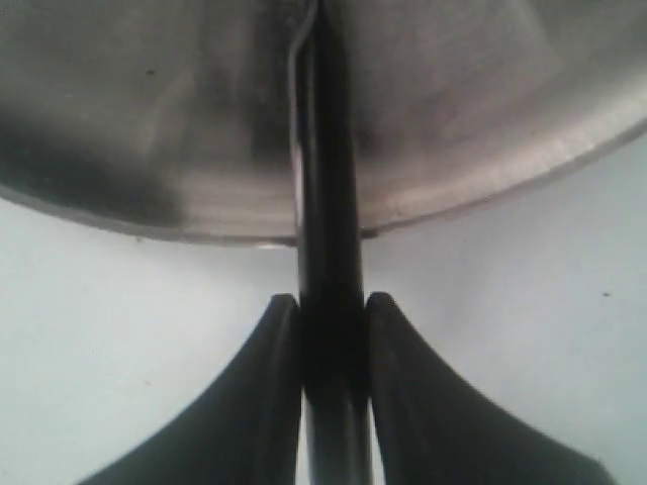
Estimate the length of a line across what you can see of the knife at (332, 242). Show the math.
Real size ≈ 1.4 cm
Opposite edges: (297, 244), (360, 241)
Size in pixels = sqrt((360 - 297)^2 + (244 - 241)^2) = 63 px
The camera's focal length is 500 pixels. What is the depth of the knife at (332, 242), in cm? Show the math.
Distance = focal length * real size / size in pixels = 500 * 1.4 / 63 = 11.1 cm
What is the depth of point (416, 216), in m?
0.14
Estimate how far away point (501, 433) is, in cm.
6.5
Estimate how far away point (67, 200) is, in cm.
12.8
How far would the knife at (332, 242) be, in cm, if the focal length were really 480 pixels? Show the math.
Distance = focal length * real size / size in pixels = 480 * 1.4 / 63 = 10.7 cm
